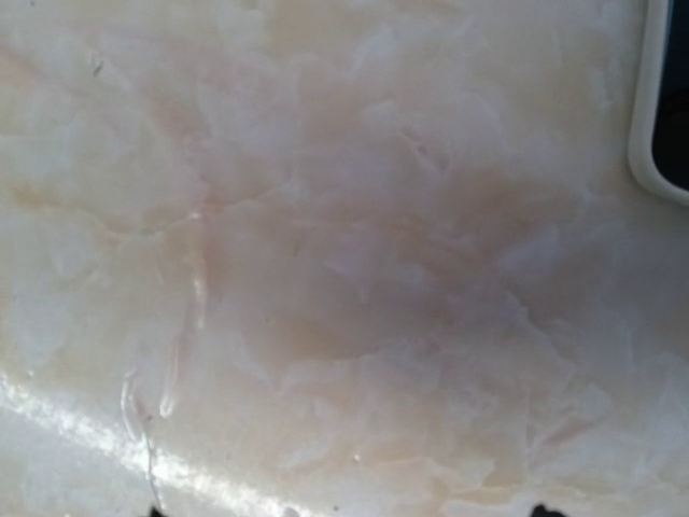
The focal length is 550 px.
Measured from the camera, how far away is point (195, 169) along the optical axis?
167 mm

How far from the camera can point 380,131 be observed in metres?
0.169

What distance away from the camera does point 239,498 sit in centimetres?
17.0

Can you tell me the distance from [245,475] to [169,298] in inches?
2.44

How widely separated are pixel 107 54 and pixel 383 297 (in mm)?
119

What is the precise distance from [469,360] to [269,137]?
95 millimetres

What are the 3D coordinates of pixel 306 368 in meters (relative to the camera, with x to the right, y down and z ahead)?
(-0.010, 0.034, 0.170)

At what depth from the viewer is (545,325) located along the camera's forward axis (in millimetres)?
173

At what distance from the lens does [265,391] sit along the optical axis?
170mm

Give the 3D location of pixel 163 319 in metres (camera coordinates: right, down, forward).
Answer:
(-0.055, 0.019, 0.168)

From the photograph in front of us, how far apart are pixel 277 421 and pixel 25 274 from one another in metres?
0.096

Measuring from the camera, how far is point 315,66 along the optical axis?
16.8cm

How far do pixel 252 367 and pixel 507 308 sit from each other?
0.083m

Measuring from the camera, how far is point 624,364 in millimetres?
174

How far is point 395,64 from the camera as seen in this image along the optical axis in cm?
16.9

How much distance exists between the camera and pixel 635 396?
0.175 meters

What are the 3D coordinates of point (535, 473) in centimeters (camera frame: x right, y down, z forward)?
(6.7, 7.3, 17.4)
